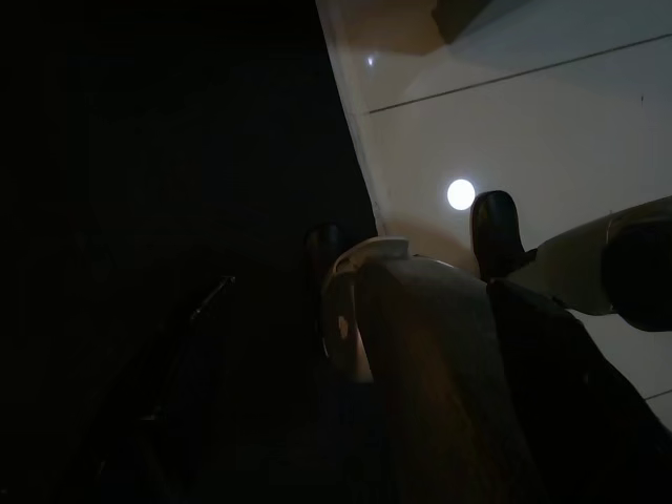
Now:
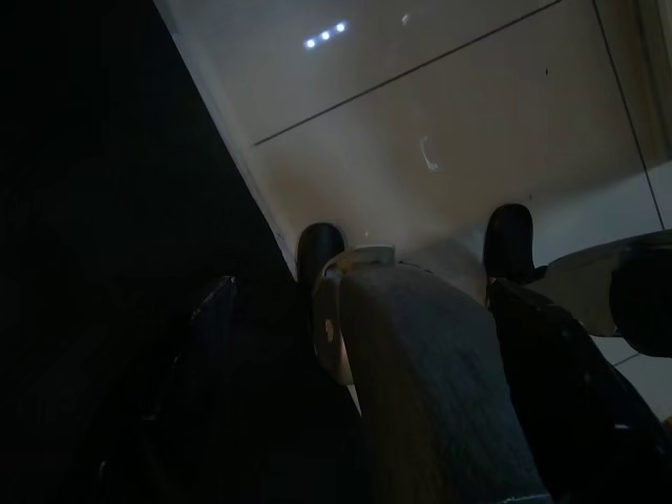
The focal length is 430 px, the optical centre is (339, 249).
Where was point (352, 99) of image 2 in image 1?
[459, 90]
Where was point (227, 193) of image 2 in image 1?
[336, 152]
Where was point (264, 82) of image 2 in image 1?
[386, 59]
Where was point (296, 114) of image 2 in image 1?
[410, 93]
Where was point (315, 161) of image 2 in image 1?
[418, 139]
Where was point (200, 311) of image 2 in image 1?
on the gripper
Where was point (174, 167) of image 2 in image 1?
[295, 117]
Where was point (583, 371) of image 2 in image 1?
on the gripper
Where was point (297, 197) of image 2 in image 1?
[397, 170]
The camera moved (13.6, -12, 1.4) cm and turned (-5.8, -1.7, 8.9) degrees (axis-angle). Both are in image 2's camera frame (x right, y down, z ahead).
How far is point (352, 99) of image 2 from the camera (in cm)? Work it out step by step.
Match in image 1: (459, 90)
Lens distortion: small
Corrected for the turn = (459, 90) rotated by (5.8, 1.7, -8.9) degrees = (448, 18)
Parallax in x = 448 - 352 = 96 px
Pixels from centre = 448 - 339 = 109 px
Depth = (focal length * move right - pixels from centre * move ahead) / parallax = (430 * 13.6 - 109 * 1.4) / 96 = (5848 - 152.6) / 96 = 5695.4 / 96 = 59.3 cm
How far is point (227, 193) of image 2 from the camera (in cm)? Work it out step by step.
Match in image 1: (336, 152)
Lens distortion: small
Corrected for the turn = (336, 152) rotated by (5.8, 1.7, -8.9) degrees = (330, 106)
Parallax in x = 330 - 227 = 103 px
Pixels from centre = 330 - 339 = -9 px
Depth = (focal length * move right - pixels from centre * move ahead) / parallax = (430 * 13.6 - (-9) * 1.4) / 103 = (5848 - (-12.6)) / 103 = 5860.6 / 103 = 56.9 cm
